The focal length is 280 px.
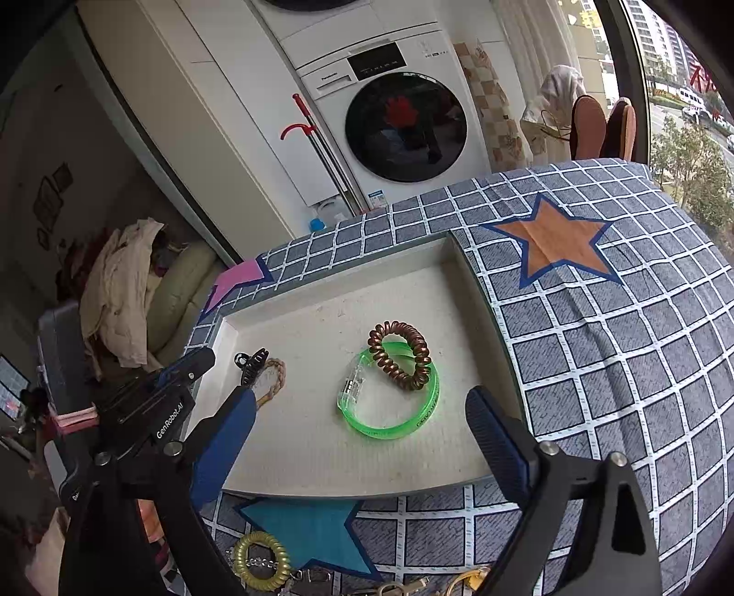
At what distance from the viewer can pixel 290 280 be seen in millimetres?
371

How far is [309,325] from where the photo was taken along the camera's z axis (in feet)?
0.952

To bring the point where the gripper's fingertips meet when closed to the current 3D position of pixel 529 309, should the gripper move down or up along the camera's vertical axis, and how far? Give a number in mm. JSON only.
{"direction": "up", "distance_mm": 40}

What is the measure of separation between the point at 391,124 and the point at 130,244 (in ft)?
3.900

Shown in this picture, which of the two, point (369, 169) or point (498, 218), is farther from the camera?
point (369, 169)

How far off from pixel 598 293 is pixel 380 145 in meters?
1.057

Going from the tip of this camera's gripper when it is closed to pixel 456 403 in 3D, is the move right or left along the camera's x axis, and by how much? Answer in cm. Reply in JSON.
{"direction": "right", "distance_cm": 6.5}

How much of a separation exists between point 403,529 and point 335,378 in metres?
0.135

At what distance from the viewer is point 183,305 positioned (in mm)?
846

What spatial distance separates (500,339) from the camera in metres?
0.160

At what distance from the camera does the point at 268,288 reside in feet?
1.261

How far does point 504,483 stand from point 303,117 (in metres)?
1.076

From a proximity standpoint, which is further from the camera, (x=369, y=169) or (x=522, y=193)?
(x=369, y=169)

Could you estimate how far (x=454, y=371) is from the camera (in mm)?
194

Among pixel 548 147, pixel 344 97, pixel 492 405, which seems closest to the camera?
pixel 492 405

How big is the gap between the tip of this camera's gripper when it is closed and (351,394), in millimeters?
81

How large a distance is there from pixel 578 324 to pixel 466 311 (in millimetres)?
96

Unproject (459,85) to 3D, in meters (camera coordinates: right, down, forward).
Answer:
(0.390, -0.880, 0.776)

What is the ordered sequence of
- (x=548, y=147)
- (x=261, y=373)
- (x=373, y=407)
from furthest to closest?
(x=548, y=147), (x=261, y=373), (x=373, y=407)

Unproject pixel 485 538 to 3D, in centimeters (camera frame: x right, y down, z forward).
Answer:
(7.4, 13.1, 11.3)

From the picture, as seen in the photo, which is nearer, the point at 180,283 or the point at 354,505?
the point at 354,505

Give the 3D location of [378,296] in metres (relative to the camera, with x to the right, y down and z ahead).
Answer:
(0.019, -0.016, 0.276)

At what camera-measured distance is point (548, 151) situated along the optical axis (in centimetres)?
63.8

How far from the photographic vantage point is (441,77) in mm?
755

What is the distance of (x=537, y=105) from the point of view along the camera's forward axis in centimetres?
54.7

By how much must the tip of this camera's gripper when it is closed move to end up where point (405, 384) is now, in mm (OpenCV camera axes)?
(32, 15, 66)

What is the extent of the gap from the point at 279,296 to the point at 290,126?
0.787 metres
